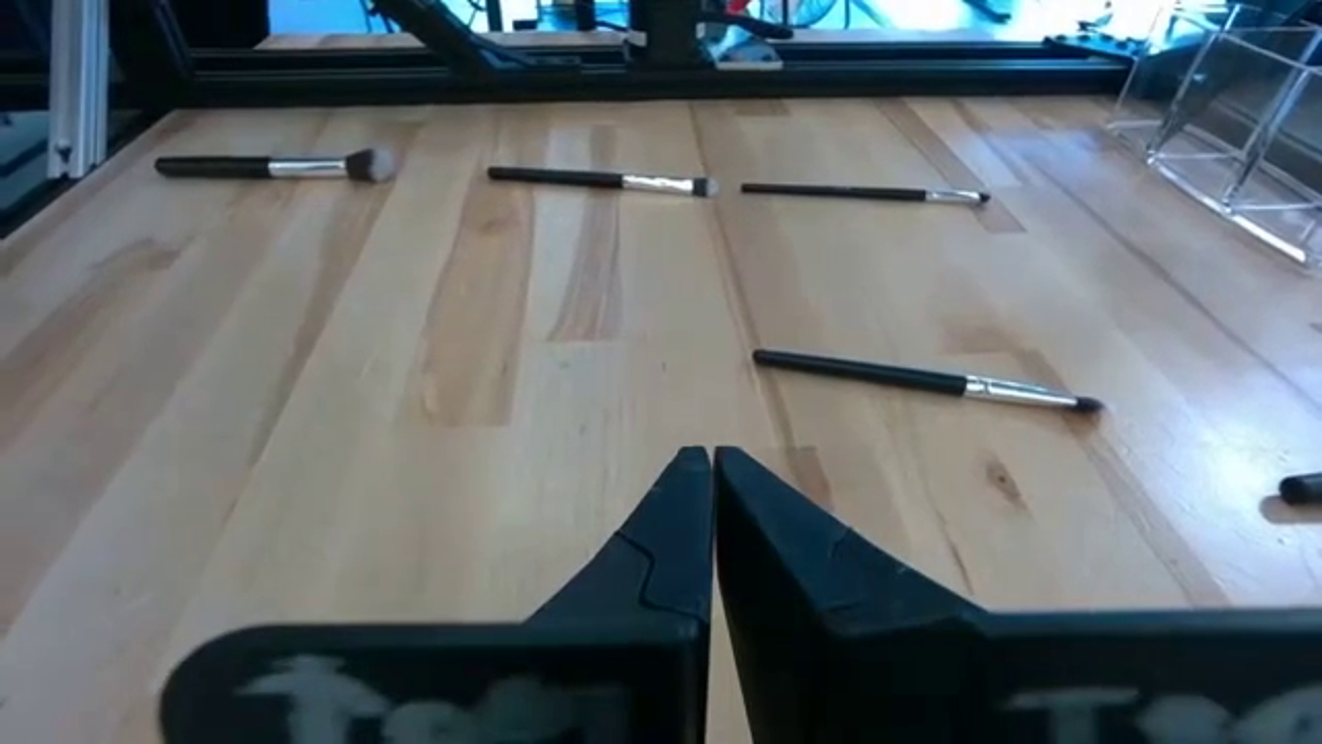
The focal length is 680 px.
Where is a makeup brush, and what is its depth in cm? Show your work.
Pixel: (364, 166)
Edges: (155, 165), (393, 165)
Size in the image = 393 - 155 = 238 px
Real size ≈ 14.0 cm
Distance from the camera = focal length × real size / size in the image = 680 × 14.0 / 238 = 40.0 cm
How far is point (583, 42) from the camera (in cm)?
54.7
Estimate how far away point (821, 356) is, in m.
0.28
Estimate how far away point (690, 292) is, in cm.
31.2
